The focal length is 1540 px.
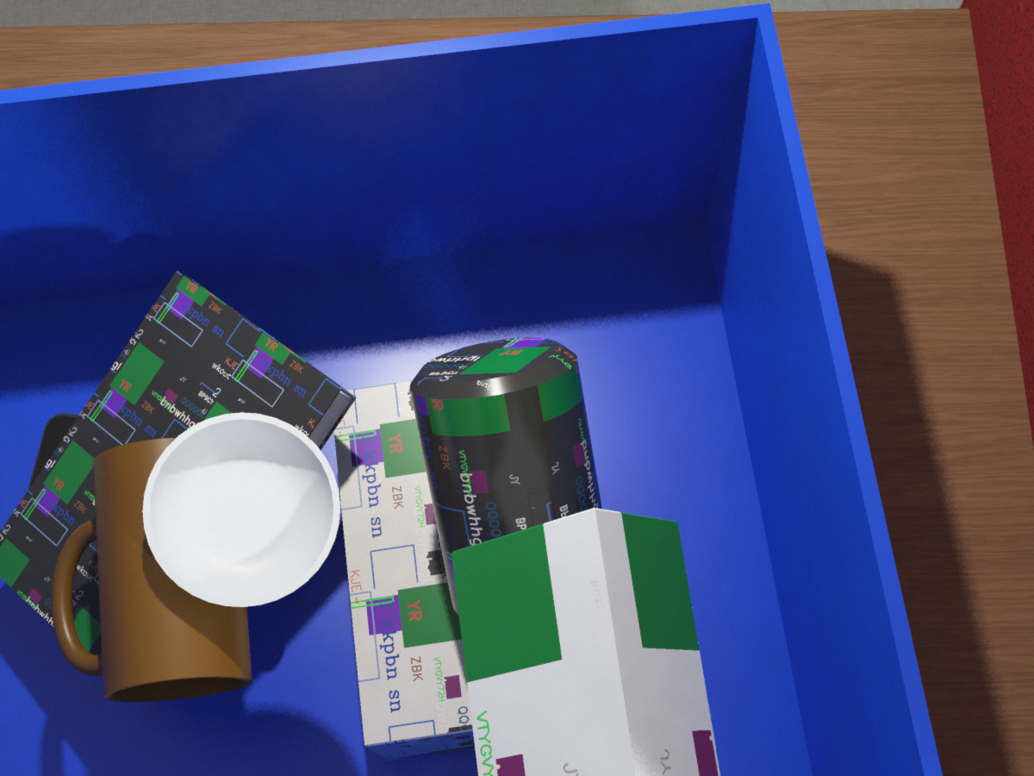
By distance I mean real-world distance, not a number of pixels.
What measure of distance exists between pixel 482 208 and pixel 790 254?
217 mm

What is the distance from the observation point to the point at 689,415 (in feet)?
2.93

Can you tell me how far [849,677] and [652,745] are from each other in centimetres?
15.5

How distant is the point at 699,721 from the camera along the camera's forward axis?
626mm

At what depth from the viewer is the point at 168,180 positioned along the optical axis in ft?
2.63

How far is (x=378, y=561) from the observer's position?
792mm

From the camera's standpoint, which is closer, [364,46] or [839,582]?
[839,582]

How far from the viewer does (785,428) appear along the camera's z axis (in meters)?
0.78

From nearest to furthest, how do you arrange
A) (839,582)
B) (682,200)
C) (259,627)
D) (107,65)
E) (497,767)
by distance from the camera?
(497,767) → (839,582) → (259,627) → (682,200) → (107,65)

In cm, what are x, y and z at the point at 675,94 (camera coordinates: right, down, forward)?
(8.1, -15.0, 78.8)

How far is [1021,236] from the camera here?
901 mm

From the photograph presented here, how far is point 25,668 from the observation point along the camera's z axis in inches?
33.09

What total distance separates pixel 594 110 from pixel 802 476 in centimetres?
21.4

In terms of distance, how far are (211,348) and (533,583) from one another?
257 mm

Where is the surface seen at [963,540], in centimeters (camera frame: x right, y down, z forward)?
(25.2, 8.6, 87.0)

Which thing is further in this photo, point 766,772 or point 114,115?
point 766,772

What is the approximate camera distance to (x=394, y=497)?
0.80 meters

